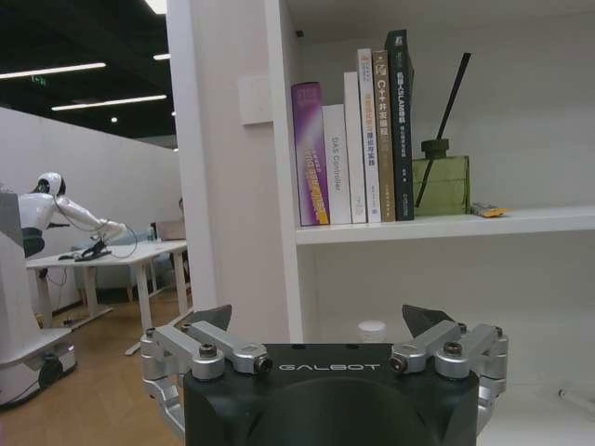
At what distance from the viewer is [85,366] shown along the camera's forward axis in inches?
98.90

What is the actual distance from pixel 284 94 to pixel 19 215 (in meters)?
2.350

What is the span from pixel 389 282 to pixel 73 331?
11.043ft

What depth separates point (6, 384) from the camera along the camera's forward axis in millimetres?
2035

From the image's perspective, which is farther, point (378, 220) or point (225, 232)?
point (225, 232)

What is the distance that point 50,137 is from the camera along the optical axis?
359.8cm

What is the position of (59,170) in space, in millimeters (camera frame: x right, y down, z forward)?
(-2419, -585, 3648)

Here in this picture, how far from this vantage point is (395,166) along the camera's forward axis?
50.8cm

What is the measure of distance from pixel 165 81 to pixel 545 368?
17.574 ft

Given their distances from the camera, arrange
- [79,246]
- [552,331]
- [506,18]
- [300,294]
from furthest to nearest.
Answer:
1. [79,246]
2. [552,331]
3. [506,18]
4. [300,294]

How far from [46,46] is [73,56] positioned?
0.343 m

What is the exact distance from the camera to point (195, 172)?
28.88 inches

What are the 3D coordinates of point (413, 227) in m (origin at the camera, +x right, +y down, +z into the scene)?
(0.143, -0.002, 0.460)

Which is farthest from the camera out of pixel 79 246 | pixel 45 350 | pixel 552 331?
pixel 79 246

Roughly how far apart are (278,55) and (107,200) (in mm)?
4385

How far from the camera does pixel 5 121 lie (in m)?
3.164

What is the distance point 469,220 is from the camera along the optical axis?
46.2 centimetres

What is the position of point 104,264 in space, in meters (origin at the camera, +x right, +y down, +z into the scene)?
(-1.409, 0.259, 2.630)

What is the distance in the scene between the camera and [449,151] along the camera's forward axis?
673 mm

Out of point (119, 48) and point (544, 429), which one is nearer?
point (544, 429)

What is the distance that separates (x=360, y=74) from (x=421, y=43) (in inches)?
9.55

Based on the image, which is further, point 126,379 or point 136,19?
point 136,19

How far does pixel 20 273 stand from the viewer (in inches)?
84.37
